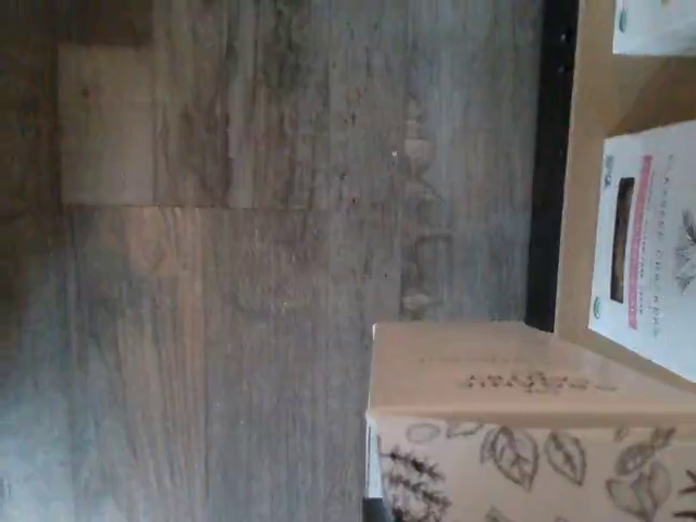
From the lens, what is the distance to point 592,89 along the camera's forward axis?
0.403m

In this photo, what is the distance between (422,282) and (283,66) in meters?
0.182

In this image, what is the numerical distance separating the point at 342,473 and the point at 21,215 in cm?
29.5

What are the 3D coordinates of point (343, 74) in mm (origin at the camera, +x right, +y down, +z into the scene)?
(-10, -139, 460)

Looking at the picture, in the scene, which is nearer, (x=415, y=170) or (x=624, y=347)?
(x=624, y=347)

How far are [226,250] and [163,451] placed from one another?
157 mm

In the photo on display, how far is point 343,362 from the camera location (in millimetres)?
487

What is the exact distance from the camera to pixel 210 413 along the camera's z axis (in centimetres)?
48.5

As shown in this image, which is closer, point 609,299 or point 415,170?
point 609,299

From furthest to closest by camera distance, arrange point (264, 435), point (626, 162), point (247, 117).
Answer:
point (264, 435)
point (247, 117)
point (626, 162)

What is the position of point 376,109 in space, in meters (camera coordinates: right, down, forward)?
(0.014, -0.116, 0.465)

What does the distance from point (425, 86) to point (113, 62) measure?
0.706ft

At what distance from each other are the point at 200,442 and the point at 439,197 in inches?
9.92

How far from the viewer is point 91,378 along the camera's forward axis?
47.6 centimetres

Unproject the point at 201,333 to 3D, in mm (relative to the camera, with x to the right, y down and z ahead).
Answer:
(-113, 44, 477)

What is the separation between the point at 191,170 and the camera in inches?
18.16

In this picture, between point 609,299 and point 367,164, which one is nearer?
point 609,299

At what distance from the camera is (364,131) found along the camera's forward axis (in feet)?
1.528

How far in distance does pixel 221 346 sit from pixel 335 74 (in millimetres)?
211

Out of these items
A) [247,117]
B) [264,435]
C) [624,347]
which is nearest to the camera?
[624,347]

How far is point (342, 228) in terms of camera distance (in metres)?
0.473

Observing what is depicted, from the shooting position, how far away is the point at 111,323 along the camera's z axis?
0.471 meters

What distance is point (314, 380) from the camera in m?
0.487
